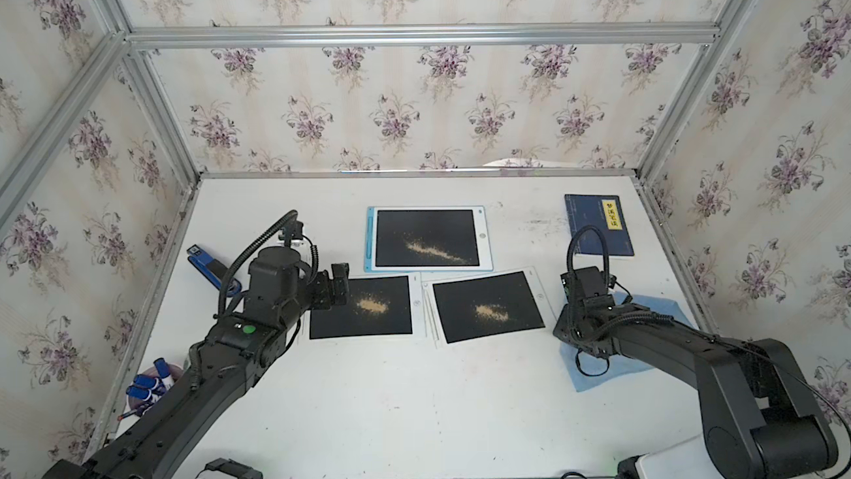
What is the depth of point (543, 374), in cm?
92.1
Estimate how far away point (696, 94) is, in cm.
107.1
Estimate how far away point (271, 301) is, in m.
0.619
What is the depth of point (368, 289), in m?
1.014
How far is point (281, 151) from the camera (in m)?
1.230
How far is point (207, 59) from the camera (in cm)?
102.7
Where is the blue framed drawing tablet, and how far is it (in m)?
(399, 240), 1.098 m
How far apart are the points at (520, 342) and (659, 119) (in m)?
0.661
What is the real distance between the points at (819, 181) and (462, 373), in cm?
68.6
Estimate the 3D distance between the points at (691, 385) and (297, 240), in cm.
54.0
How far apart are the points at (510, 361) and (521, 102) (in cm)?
59.9
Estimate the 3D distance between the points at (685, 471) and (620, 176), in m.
0.855
